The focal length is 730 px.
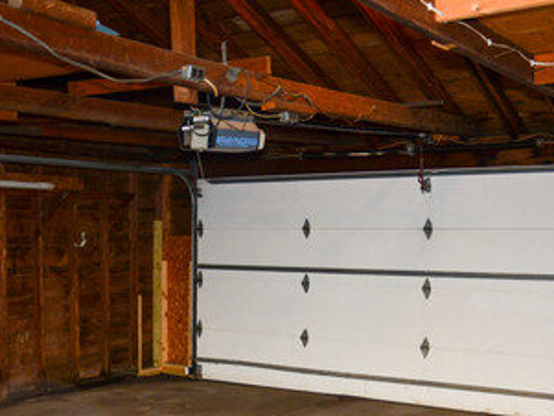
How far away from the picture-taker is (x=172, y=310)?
7.99 metres

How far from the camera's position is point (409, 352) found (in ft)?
21.5

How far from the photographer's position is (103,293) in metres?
7.38

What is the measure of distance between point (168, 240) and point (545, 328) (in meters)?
4.02

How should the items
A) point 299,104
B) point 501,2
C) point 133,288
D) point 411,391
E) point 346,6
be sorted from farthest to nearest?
point 133,288 > point 411,391 > point 346,6 > point 299,104 > point 501,2

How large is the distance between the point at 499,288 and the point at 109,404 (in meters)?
3.58

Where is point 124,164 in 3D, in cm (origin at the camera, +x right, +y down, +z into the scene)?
(-153, -42, 736)

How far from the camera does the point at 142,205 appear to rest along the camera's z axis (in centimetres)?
786

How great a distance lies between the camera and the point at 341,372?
22.6ft

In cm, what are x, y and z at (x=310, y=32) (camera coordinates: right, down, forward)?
(26, -136, 587)

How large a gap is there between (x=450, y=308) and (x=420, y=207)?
95 cm

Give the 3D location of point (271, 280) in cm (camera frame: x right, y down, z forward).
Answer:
(-6, 75, 740)

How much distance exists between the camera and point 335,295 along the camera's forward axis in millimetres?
7004

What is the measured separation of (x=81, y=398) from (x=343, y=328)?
8.34ft

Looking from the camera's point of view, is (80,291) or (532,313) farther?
(80,291)

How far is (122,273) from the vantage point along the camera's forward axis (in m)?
7.62

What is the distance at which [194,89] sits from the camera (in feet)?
12.8

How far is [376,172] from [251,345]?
2186mm

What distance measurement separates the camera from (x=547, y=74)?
408 cm

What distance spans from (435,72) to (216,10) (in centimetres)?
179

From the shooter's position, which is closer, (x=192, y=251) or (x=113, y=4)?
(x=113, y=4)

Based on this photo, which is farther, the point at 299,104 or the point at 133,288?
the point at 133,288

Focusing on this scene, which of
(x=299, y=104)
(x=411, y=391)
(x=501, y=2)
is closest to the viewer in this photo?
(x=501, y=2)
